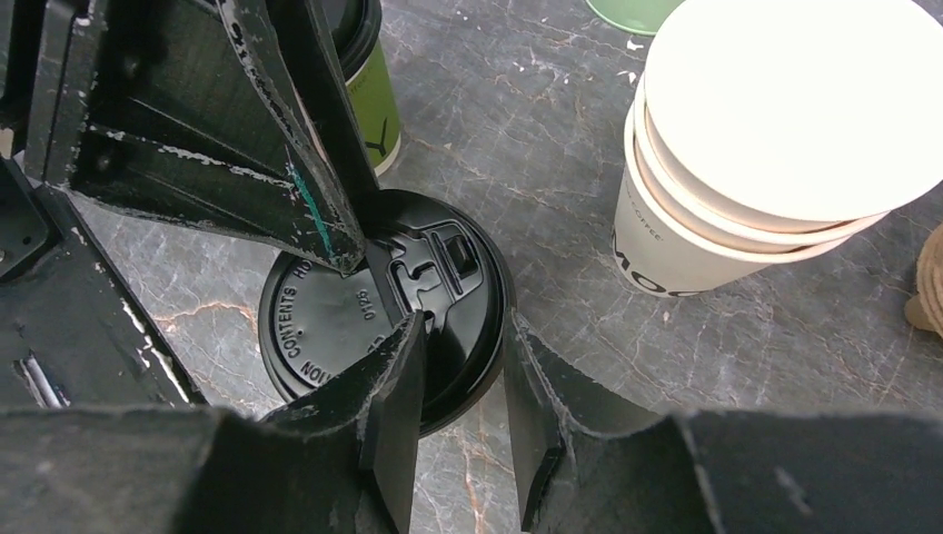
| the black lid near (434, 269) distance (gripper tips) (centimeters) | 2.2 |
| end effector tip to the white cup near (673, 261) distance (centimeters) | 10.2 |
